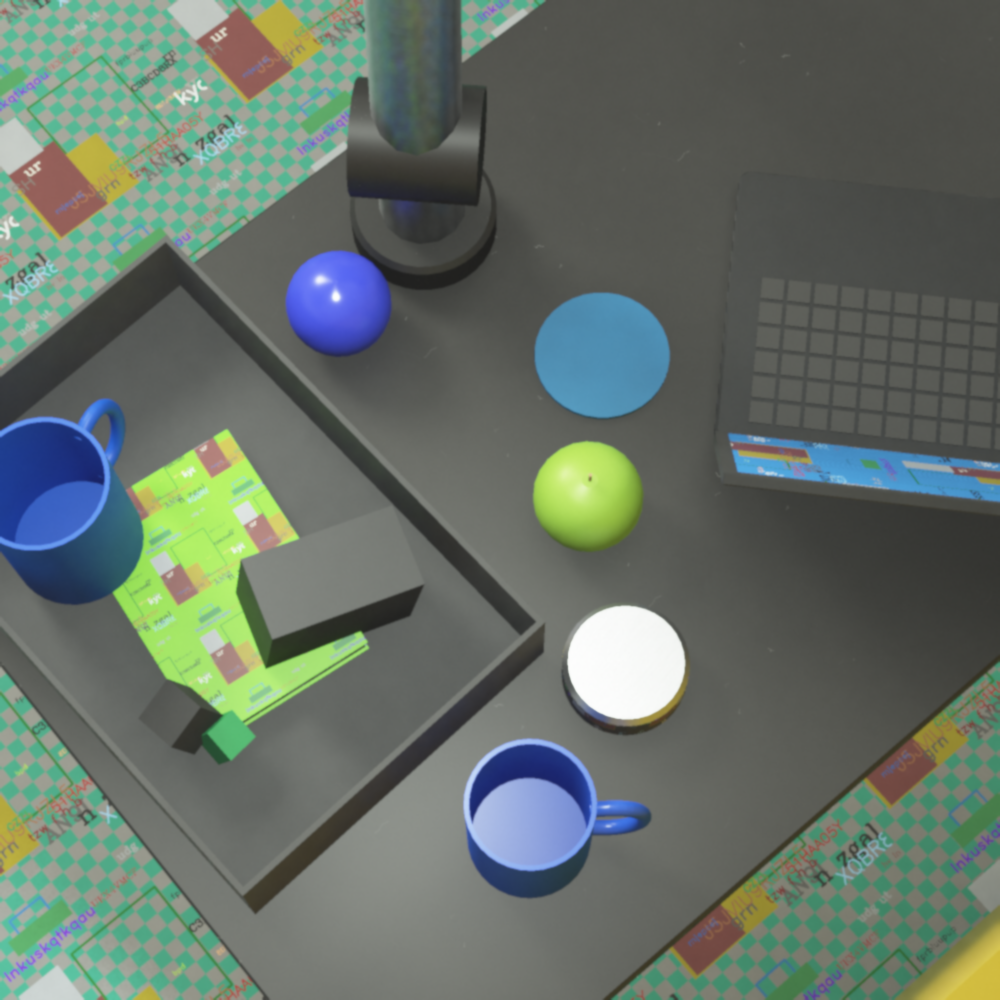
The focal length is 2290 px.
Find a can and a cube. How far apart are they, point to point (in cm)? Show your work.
Can: at (625, 668), depth ≈ 152.0 cm
Cube: at (226, 738), depth ≈ 150.2 cm
Offset across the image ≈ 26.6 cm
Depth offset = 152.0 - 150.2 = 1.8 cm
Straight-line distance = sqrt(offset across the image^2 + depth offset^2) = sqrt(26.6^2 + 1.8^2) = 26.7 cm
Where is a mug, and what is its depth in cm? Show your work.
Pixel: (537, 817)
Opposite edges: (472, 860), (588, 774)
Apparent span = sqrt((588 - 472)^2 + (860 - 774)^2) = 144 px
True span ≈ 9.6 cm
Depth = focal length * true span / apparent span = 2290 * 9.6 / 144 = 152.7 cm
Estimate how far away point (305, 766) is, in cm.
153.3
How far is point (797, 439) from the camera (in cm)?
159.7
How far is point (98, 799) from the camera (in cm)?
216.5
